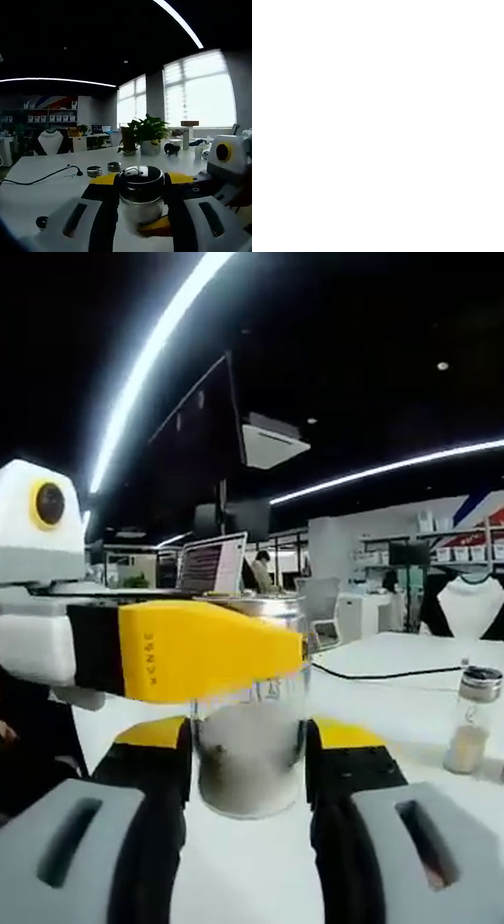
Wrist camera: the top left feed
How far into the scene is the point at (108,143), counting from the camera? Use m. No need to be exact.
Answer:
Around 2.74 m.
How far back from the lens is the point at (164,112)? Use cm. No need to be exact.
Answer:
Roughly 261 cm.
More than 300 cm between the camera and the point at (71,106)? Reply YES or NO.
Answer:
YES.
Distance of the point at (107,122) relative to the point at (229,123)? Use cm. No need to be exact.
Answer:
roughly 465 cm
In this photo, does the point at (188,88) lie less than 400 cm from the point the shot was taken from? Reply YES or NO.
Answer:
YES.
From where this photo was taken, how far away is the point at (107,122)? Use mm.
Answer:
Close to 5115 mm.
